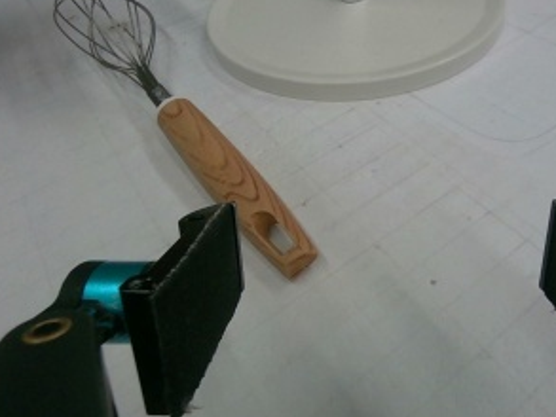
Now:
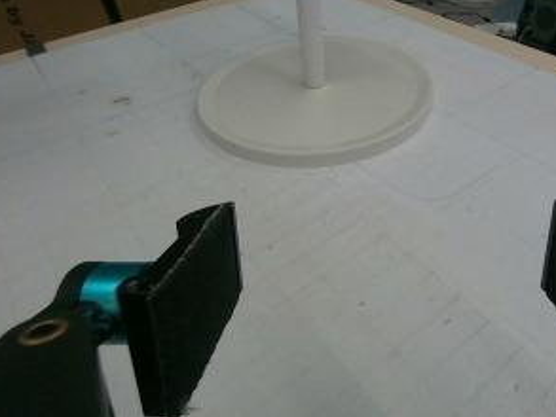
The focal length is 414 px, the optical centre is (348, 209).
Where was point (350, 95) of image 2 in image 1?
[397, 10]
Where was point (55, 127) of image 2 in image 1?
[42, 60]
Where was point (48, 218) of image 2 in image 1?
[30, 169]
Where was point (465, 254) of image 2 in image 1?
out of view
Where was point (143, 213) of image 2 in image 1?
[143, 161]
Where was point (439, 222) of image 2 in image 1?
[528, 170]
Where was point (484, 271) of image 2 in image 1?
out of view
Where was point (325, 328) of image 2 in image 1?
[385, 316]
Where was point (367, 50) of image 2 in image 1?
out of view
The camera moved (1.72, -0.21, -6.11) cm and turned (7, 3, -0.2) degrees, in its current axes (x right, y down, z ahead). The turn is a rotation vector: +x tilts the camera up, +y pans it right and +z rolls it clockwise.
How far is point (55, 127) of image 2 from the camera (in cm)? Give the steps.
Same point in image 1: (42, 60)
Lens distortion: small
Without the rotation = (42, 60) rotated by (-7, -3, 0.2) degrees = (20, 109)
Shift in x = 20 - 55 = -35 px
Pixels from centre = 20 - 348 = -328 px
Depth = (focal length * move right - pixels from centre * move ahead) / shift = (414 * 1.72 - (-328) * (-6.11)) / (-35) = (712.08 - 2004.08) / (-35) = -1292 / (-35) = 36.9 cm
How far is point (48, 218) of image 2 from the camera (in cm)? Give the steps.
Same point in image 1: (30, 169)
Lens distortion: small
Without the rotation = (30, 169) rotated by (-7, -3, 0.2) degrees = (-4, 218)
Shift in x = -4 - 48 = -52 px
Pixels from centre = -4 - 348 = -352 px
Depth = (focal length * move right - pixels from centre * move ahead) / shift = (414 * 1.72 - (-352) * (-6.11)) / (-52) = (712.08 - 2150.72) / (-52) = -1438.64 / (-52) = 27.7 cm
